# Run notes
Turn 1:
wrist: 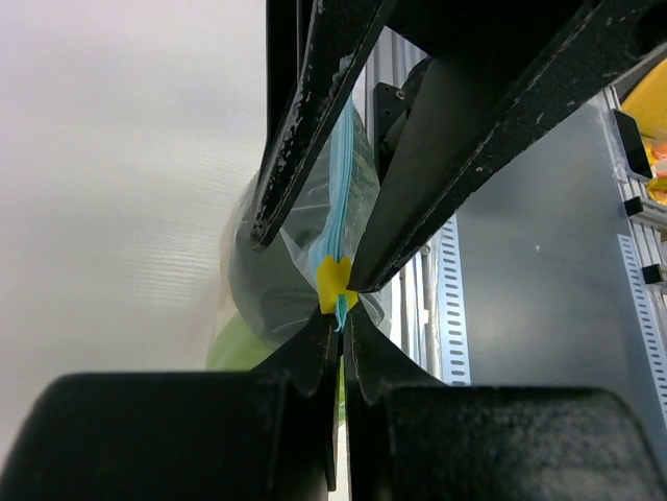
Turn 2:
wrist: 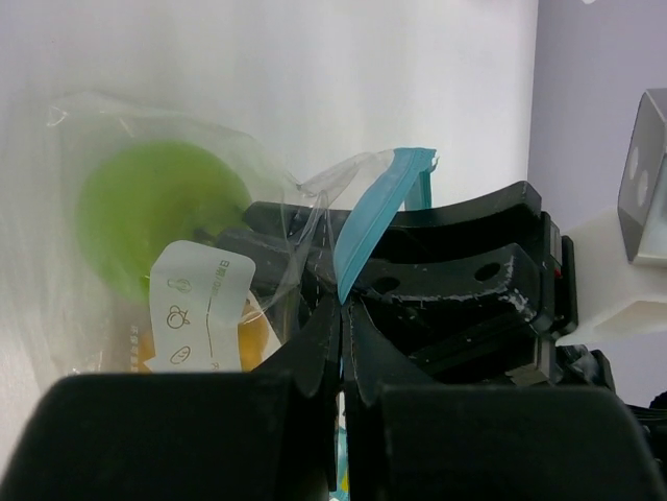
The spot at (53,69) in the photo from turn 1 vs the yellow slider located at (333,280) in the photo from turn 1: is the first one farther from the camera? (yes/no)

yes

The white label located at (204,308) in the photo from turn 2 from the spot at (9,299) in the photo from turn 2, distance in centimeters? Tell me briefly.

Around 9.9 centimetres, point to point.

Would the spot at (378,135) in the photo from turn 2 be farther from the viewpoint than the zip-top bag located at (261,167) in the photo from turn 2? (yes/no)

yes

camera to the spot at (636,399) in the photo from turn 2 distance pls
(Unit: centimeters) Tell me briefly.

Somewhere near 57.8 centimetres.

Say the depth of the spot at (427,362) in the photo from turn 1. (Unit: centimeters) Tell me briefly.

I'd estimate 43.5 centimetres.

